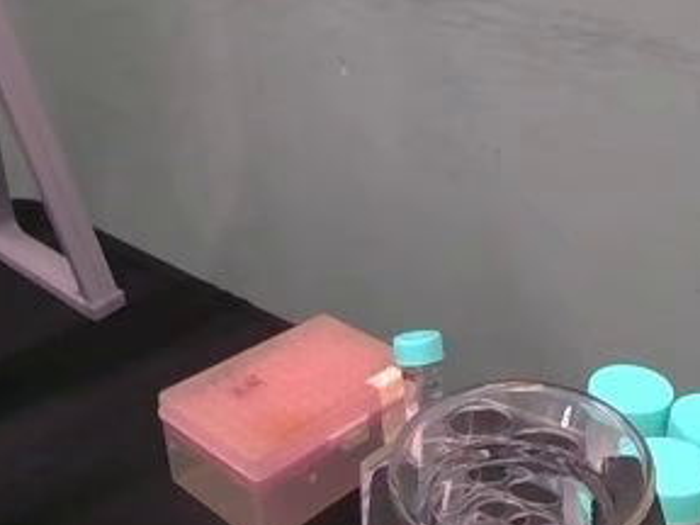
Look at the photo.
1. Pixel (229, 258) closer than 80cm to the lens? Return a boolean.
False
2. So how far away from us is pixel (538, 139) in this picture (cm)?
About 83.2cm
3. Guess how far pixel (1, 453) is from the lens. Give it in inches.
About 22.7in
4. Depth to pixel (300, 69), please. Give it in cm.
About 102.6cm
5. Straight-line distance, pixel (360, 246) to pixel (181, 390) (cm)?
About 55.6cm
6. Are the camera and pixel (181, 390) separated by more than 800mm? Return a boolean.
False
